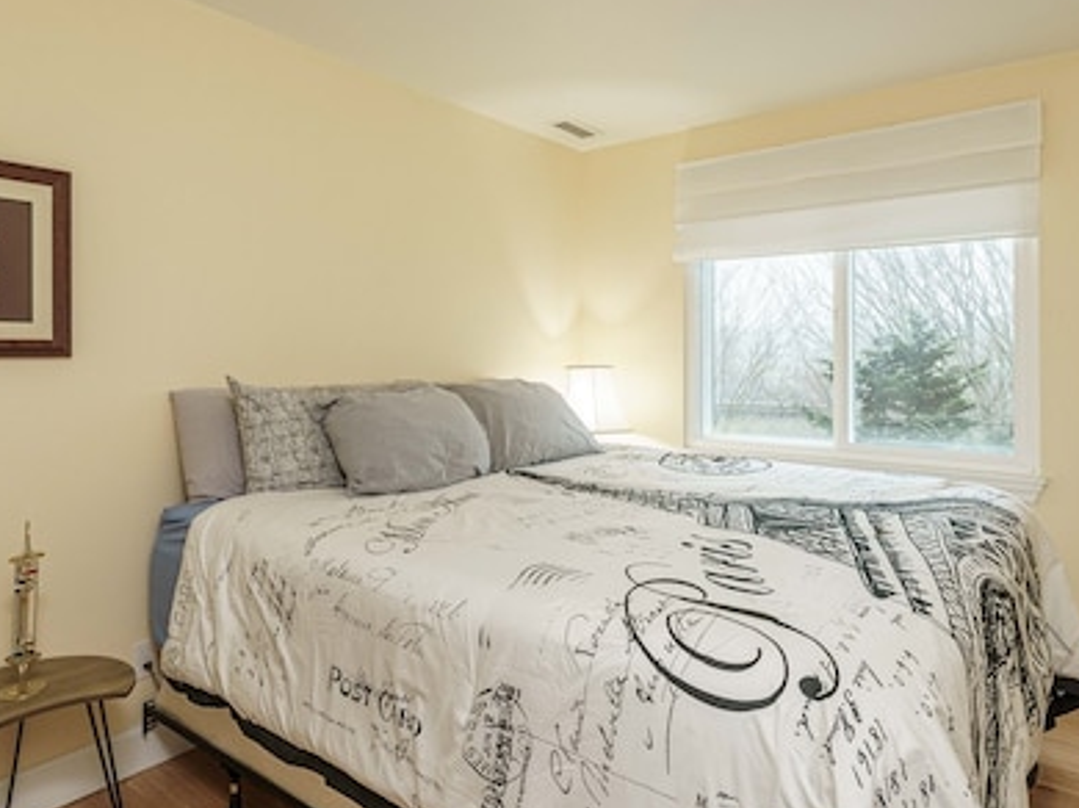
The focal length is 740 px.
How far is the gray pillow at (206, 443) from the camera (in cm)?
228.7
